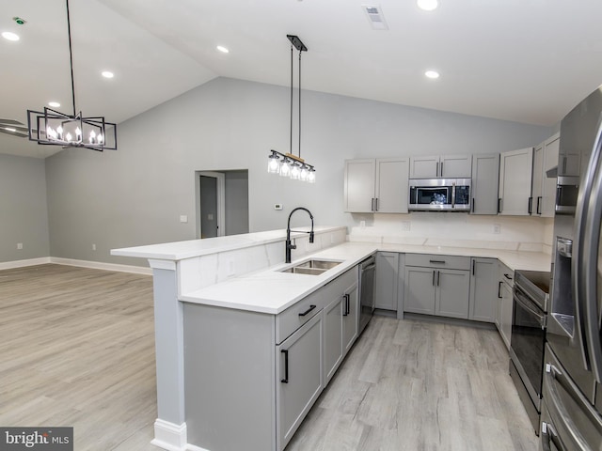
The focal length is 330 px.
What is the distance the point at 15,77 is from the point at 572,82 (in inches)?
254

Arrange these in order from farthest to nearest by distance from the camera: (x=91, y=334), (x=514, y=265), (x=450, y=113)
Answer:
(x=450, y=113)
(x=91, y=334)
(x=514, y=265)

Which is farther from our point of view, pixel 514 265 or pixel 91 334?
pixel 91 334

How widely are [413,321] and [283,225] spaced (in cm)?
250

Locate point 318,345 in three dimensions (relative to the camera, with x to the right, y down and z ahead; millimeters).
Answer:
(119, 817, 2250)

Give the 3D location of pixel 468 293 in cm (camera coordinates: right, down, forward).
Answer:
(192, 78, 378)

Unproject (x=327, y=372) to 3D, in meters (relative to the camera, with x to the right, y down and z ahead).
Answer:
(0.20, 1.09, 2.44)

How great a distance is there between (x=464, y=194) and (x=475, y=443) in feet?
8.88

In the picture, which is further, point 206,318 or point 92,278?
point 92,278

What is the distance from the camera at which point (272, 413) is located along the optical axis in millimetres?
1718

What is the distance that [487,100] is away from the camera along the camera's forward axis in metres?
3.49

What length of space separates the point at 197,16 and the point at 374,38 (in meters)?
1.90

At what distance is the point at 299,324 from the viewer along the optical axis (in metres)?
1.95

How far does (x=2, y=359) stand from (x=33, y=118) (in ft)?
14.9

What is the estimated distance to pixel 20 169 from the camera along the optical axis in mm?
7211

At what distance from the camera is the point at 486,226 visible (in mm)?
4230

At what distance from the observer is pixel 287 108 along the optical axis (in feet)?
17.2

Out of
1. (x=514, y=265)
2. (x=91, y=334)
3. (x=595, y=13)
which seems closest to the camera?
(x=595, y=13)

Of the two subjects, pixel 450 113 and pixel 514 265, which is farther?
pixel 450 113

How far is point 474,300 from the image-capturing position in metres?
3.76

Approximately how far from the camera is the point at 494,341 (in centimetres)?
347

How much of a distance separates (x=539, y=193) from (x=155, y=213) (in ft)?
20.0

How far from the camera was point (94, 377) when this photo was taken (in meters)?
2.75
